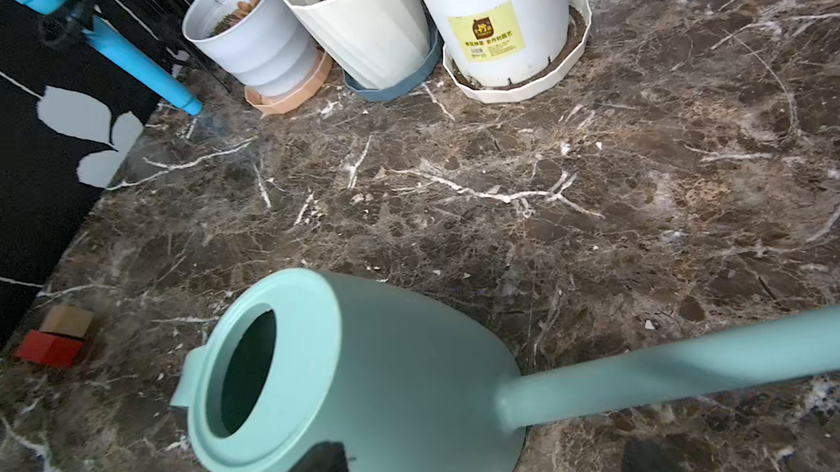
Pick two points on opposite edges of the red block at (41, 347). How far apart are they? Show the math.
Real size: about 6.0 cm
Opposite edges: (22, 343), (76, 356)
Size in the image = sqrt((76 - 22)^2 + (356 - 343)^2) = 56 px
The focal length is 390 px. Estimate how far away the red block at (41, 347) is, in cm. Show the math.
Depth = focal length * real size / size in the image = 390 * 6.0 / 56 = 41.8 cm
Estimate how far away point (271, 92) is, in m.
0.520
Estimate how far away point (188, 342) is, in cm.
41.5
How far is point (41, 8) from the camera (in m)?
0.462
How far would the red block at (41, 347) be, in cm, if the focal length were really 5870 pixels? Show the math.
Depth = focal length * real size / size in the image = 5870 * 6.0 / 56 = 628.9 cm
